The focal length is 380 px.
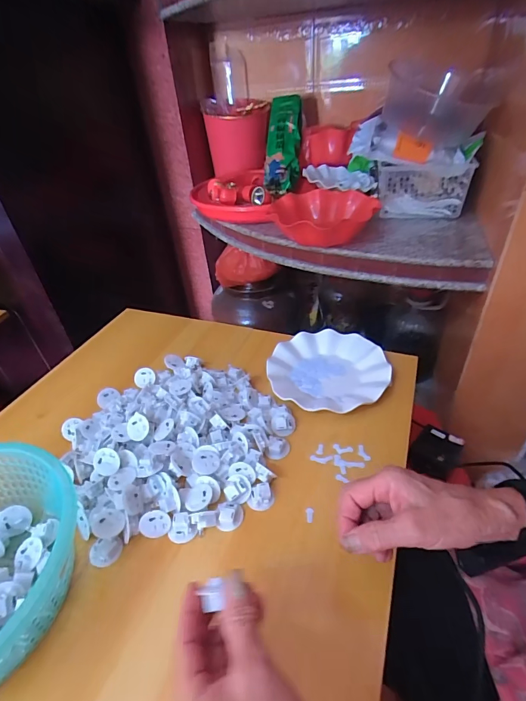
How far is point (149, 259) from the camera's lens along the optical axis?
1.29 m

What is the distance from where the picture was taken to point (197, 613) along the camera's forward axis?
279mm

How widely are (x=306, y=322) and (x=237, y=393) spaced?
940 millimetres

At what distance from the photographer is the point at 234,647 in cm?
24.5

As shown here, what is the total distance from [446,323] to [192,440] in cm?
84.3

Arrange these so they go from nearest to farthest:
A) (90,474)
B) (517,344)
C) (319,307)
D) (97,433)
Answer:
(90,474)
(97,433)
(517,344)
(319,307)

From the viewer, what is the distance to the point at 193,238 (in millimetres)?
1263

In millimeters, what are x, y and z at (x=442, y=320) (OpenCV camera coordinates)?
(497, -82, 1039)

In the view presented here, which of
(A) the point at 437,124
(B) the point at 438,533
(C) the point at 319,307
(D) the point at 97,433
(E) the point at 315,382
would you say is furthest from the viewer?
(C) the point at 319,307

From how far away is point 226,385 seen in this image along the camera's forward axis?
58.3cm

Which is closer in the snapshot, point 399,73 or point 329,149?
point 399,73

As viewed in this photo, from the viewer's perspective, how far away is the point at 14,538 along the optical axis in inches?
16.44

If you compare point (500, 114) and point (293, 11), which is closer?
point (500, 114)

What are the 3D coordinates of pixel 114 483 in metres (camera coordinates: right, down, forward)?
(-0.172, 0.154, 0.436)

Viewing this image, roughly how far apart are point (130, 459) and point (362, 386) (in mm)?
337

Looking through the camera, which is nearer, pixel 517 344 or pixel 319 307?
pixel 517 344

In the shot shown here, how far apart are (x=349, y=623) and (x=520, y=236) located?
600 millimetres

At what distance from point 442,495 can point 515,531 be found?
65 mm

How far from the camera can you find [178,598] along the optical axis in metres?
0.36

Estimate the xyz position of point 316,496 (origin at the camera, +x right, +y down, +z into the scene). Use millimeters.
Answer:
(63, 169, 437)

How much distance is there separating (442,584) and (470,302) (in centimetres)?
66.3

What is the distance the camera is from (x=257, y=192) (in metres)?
0.93

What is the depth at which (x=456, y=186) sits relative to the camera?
2.629 ft
